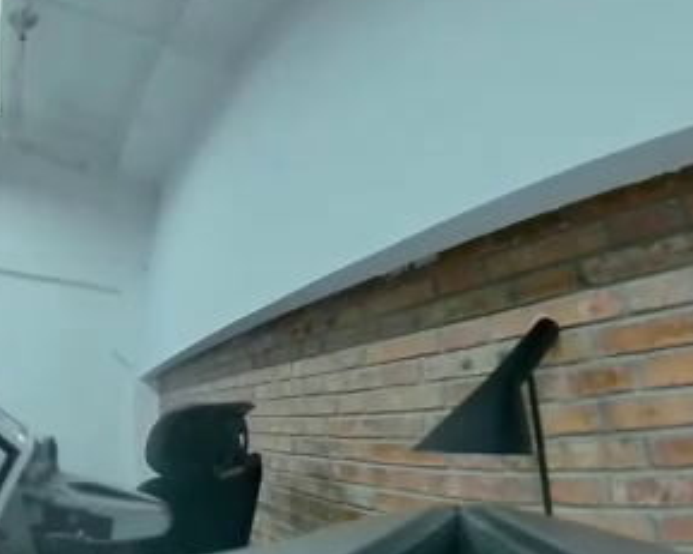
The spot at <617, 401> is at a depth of 42cm.
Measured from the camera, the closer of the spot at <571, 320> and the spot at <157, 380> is the spot at <571, 320>.
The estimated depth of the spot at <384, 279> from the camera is 90cm.
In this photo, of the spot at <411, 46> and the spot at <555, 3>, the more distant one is the spot at <411, 46>.
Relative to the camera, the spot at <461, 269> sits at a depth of 71cm.
